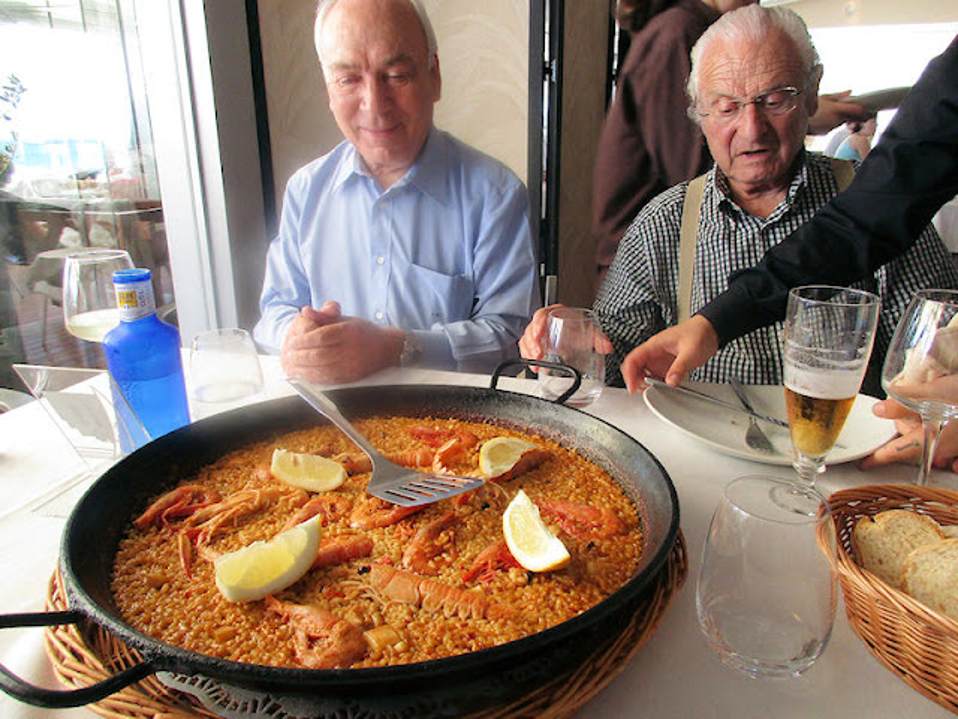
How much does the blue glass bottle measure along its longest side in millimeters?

~182mm

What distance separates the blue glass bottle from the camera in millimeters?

~898mm

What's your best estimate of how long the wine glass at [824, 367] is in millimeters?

~173mm

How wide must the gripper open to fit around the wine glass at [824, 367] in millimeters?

~70mm

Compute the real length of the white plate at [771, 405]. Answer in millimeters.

~279mm

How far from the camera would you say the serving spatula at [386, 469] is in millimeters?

~839mm

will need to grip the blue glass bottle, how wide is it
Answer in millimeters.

~79mm

